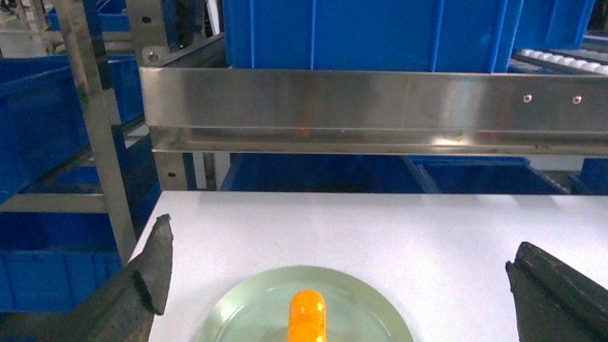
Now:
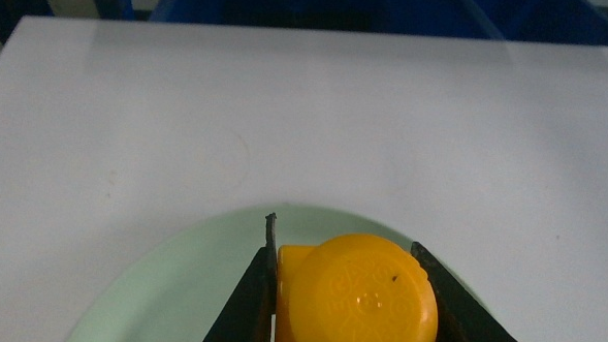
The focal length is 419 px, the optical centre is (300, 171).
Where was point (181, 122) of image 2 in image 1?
[247, 237]
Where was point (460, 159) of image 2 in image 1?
[391, 251]
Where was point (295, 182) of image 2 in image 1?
[305, 262]
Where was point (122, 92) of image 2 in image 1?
[216, 224]
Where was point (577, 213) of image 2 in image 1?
[452, 273]
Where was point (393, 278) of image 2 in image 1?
moved
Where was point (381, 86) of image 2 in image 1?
[350, 218]
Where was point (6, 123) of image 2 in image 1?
hidden
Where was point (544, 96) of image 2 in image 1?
[441, 220]
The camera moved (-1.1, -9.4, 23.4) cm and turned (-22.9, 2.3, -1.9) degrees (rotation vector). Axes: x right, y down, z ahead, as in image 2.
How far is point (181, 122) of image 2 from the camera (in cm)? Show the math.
In image 1: (247, 237)
Lens distortion: small
With the camera's turn undone = (247, 237) rotated by (22.9, -2.3, 1.9) degrees = (229, 65)
Parallax in y = 65 - 122 = -57 px
Pixels from centre = 65 - 171 = -106 px
Depth = (focal length * move down - pixels from centre * move ahead) / parallax = (419 * (-9.4) - (-106) * 23.4) / (-57) = (-3938.6 - (-2480.4)) / (-57) = -1458.2 / (-57) = 25.6 cm
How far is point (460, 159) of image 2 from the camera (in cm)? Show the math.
In image 1: (391, 251)
Lens distortion: small
With the camera's turn undone = (391, 251) rotated by (22.9, -2.3, 1.9) degrees = (374, 84)
Parallax in x = 374 - 460 = -86 px
Pixels from centre = 374 - 300 = 74 px
Depth = (focal length * move right - pixels from centre * move ahead) / parallax = (419 * (-1.1) - 74 * 23.4) / (-86) = (-460.9 - 1731.6) / (-86) = -2192.5 / (-86) = 25.5 cm
